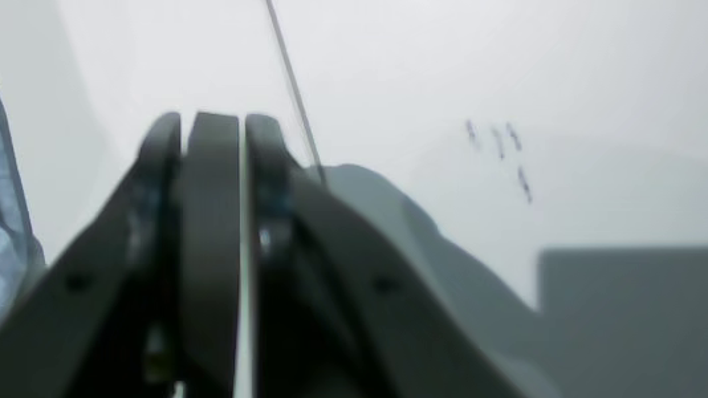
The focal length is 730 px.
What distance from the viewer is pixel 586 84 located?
0.14m

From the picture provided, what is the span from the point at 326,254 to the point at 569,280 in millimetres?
72

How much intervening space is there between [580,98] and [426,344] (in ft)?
0.26

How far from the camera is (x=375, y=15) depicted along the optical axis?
0.479ft

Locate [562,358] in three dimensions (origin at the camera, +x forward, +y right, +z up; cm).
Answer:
(14.5, 3.8, -3.1)

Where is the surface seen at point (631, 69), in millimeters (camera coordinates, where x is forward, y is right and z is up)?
(137, 47, 22)

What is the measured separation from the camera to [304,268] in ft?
0.29

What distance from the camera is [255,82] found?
153mm

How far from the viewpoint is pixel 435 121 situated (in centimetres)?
14.6

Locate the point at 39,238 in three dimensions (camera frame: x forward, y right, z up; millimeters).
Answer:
(167, -77, -9)

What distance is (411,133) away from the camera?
14.7cm

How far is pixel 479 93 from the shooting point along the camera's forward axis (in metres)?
0.14

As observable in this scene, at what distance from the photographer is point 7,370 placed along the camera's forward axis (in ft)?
0.21

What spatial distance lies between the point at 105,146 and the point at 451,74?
7.8cm

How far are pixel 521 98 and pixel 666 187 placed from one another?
0.03 metres

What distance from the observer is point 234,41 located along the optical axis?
153 millimetres

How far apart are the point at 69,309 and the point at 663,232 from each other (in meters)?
0.11

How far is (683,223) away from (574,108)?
0.03 meters
